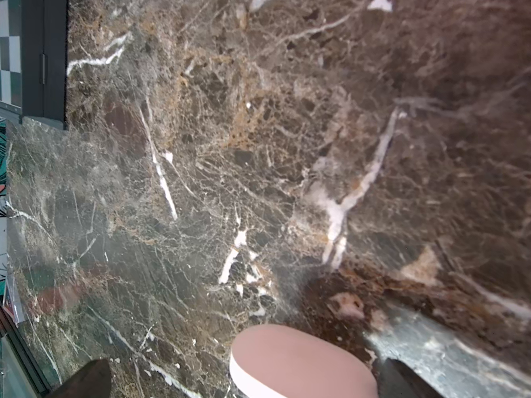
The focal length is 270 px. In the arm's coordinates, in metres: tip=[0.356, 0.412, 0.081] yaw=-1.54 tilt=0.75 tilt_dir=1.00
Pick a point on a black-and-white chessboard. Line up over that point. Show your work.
Black-and-white chessboard: at (1, 9)
Going straight down, the gripper lands at: (279, 341)
Offset right in the image ≈ -0.280 m
Offset up in the image ≈ 0.221 m
Image right, in the arm's axes = (cos(yaw), sin(yaw)) = (cos(-1.54), sin(-1.54)) = (0.031, -1.000)
Image up, in the arm's axes = (-sin(yaw), cos(yaw)) = (1.000, 0.031)
Move = offset right * image right + offset up * image up = -0.280 * (0.031, -1.000) + 0.221 * (1.000, 0.031) = (0.212, 0.287) m
Goal = tip + move = (0.356, 0.412) + (0.212, 0.287) = (0.568, 0.699) m
Length of the move = sqrt(0.212^2 + 0.287^2) = 0.357 m
Already lined up (within 0.02 m)? 0.357 >= 0.02, so no
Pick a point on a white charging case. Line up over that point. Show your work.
White charging case: at (306, 379)
Going straight down, the gripper lands at: (279, 341)
Offset right in the image ≈ 0.016 m
Offset up in the image ≈ -0.007 m
Image right, in the arm's axes = (cos(yaw), sin(yaw)) = (cos(-1.54), sin(-1.54)) = (0.031, -1.000)
Image up, in the arm's axes = (-sin(yaw), cos(yaw)) = (1.000, 0.031)
Move = offset right * image right + offset up * image up = 0.016 * (0.031, -1.000) + (-0.007) * (1.000, 0.031) = (-0.007, -0.016) m
Goal = tip + move = (0.356, 0.412) + (-0.007, -0.016) = (0.349, 0.396) m
Length of the move = sqrt((-0.007)^2 + (-0.016)^2) = 0.017 m
Already lined up (within 0.02 m)? 0.017 < 0.02, so yes
